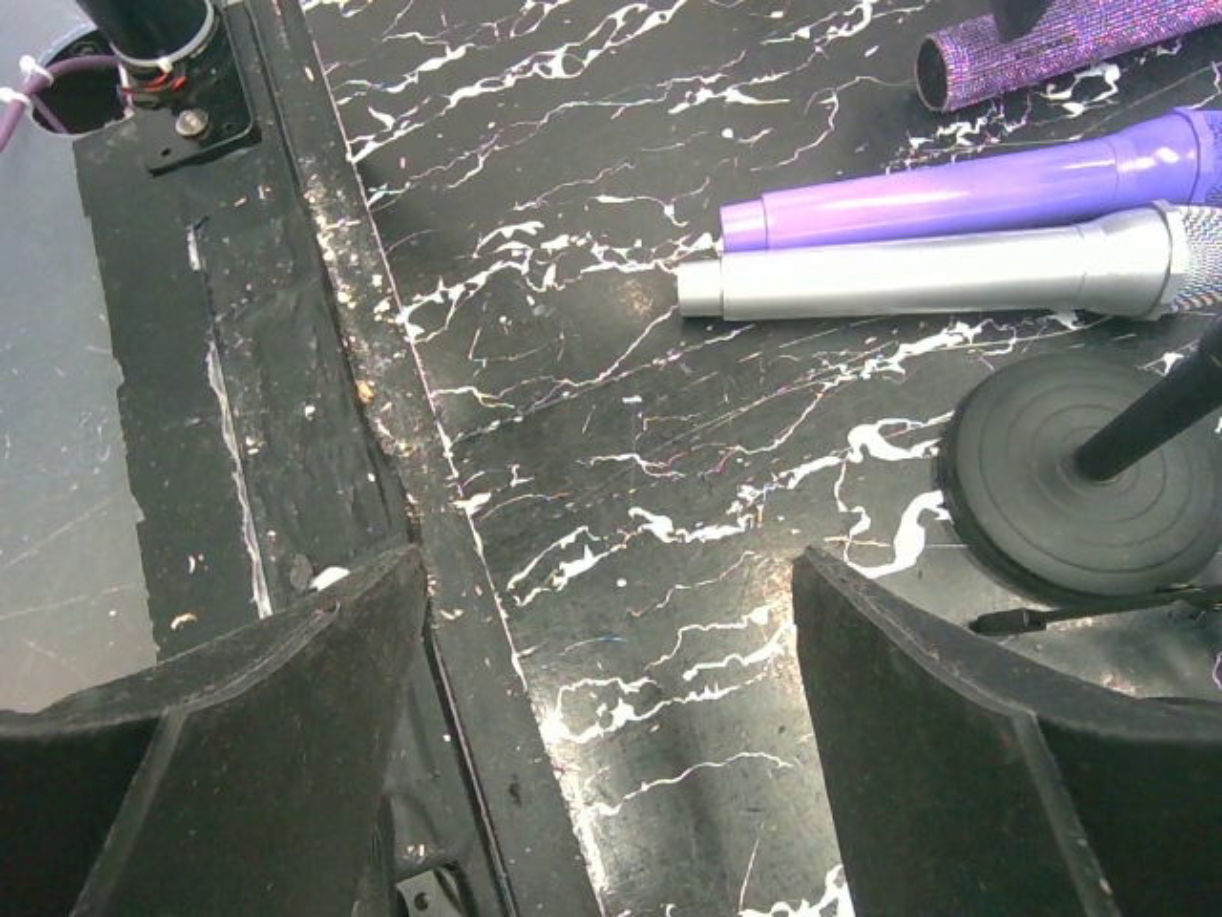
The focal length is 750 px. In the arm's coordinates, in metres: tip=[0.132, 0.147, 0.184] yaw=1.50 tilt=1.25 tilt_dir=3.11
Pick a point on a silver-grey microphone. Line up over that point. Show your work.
Silver-grey microphone: at (1148, 262)
Where the gripper would land: (658, 671)
Error right in the image ≈ 0.206 m
Error up in the image ≈ 0.154 m
Image right, in the arm's axes = (cos(yaw), sin(yaw)) = (cos(1.50), sin(1.50)) = (0.071, 0.997)
Image up, in the arm's axes = (-sin(yaw), cos(yaw)) = (-0.997, 0.071)
Move = error right · image right + error up · image up = 0.206 · (0.071, 0.997) + 0.154 · (-0.997, 0.071) = (-0.139, 0.216) m
Target = tip + move = (0.132, 0.147) + (-0.139, 0.216) = (-0.007, 0.363) m
Length of the move = √((-0.139)² + 0.216²) = 0.257 m
Lined up to begin with (within 0.02 m)? 0.257 ≥ 0.02, so no
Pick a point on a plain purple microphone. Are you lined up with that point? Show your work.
Plain purple microphone: at (1165, 157)
Where the gripper would land: (658, 671)
Error right in the image ≈ 0.224 m
Error up in the image ≈ 0.205 m
Image right, in the arm's axes = (cos(yaw), sin(yaw)) = (cos(1.50), sin(1.50)) = (0.071, 0.997)
Image up, in the arm's axes = (-sin(yaw), cos(yaw)) = (-0.997, 0.071)
Move = error right · image right + error up · image up = 0.224 · (0.071, 0.997) + 0.205 · (-0.997, 0.071) = (-0.188, 0.238) m
Target = tip + move = (0.132, 0.147) + (-0.188, 0.238) = (-0.056, 0.385) m
Length of the move = √((-0.188)² + 0.238²) = 0.303 m
Lined up (within 0.02 m)? 0.303 ≥ 0.02, so no
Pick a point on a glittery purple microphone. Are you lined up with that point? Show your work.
Glittery purple microphone: at (965, 62)
Where the gripper would land: (658, 671)
Error right in the image ≈ 0.157 m
Error up in the image ≈ 0.281 m
Image right, in the arm's axes = (cos(yaw), sin(yaw)) = (cos(1.50), sin(1.50)) = (0.071, 0.997)
Image up, in the arm's axes = (-sin(yaw), cos(yaw)) = (-0.997, 0.071)
Move = error right · image right + error up · image up = 0.157 · (0.071, 0.997) + 0.281 · (-0.997, 0.071) = (-0.269, 0.176) m
Target = tip + move = (0.132, 0.147) + (-0.269, 0.176) = (-0.137, 0.323) m
Length of the move = √((-0.269)² + 0.176²) = 0.321 m
Lined up (within 0.02 m)? 0.321 ≥ 0.02, so no
